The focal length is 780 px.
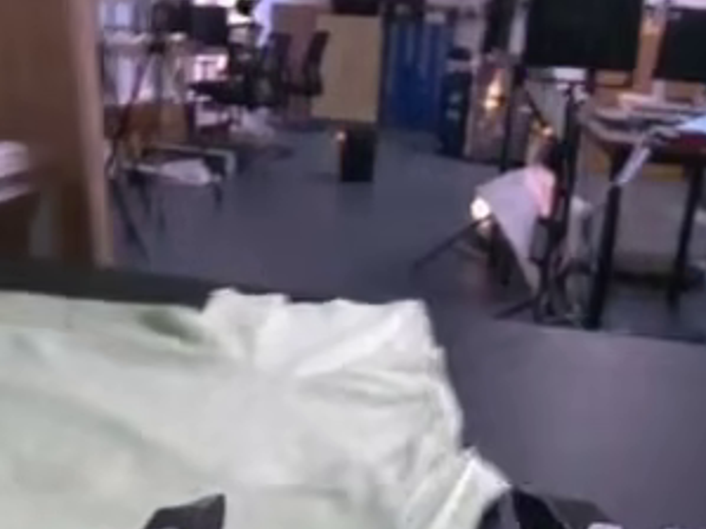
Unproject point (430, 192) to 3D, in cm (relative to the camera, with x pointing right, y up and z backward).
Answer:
(50.2, 45.8, -511.2)

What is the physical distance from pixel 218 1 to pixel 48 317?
645.3 centimetres

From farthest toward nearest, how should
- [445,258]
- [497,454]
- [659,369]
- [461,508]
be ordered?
[445,258], [659,369], [497,454], [461,508]

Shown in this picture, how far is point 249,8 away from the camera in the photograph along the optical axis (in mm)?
6666

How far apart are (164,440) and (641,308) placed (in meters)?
3.007

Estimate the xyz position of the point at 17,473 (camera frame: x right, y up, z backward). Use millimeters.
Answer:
(-160, -99, -358)

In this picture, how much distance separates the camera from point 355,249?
375.7cm

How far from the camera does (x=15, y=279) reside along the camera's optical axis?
625mm

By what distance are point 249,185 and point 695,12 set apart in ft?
8.812

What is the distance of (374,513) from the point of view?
31.2 centimetres

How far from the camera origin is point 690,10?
367.6cm

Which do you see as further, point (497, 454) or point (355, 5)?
point (355, 5)

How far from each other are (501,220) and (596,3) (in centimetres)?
120.7

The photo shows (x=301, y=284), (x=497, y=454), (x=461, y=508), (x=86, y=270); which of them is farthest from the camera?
(x=301, y=284)

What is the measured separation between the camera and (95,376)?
459 mm

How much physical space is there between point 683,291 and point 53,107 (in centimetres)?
275.0

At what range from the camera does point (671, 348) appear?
1.884ft

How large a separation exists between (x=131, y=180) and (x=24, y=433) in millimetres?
4472

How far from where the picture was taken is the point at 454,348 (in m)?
0.547

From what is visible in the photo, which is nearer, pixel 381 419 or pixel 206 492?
pixel 206 492

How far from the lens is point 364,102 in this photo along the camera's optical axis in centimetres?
759.6

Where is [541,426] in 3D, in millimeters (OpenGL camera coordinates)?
(110, -94, -448)
